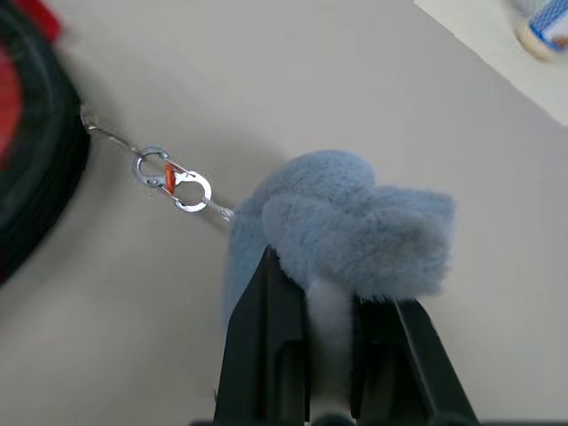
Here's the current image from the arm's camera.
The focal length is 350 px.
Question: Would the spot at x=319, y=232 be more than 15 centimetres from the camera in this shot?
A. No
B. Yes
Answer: A. No

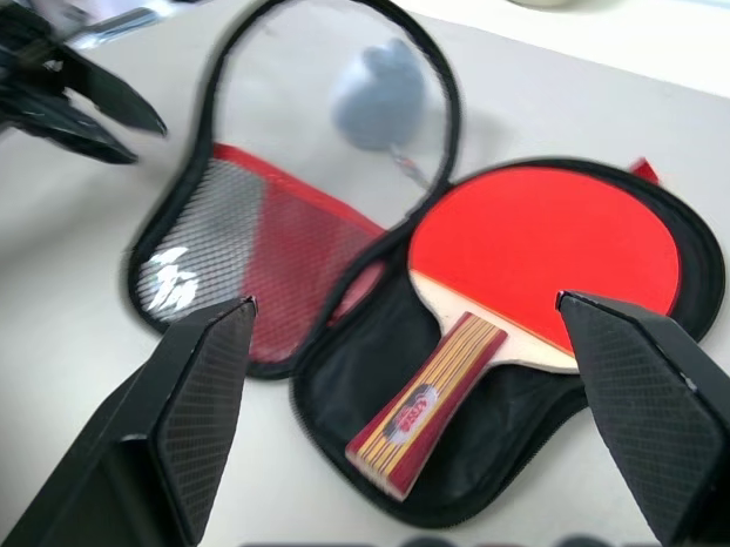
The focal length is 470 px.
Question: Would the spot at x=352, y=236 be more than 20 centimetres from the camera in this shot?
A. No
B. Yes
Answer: B. Yes

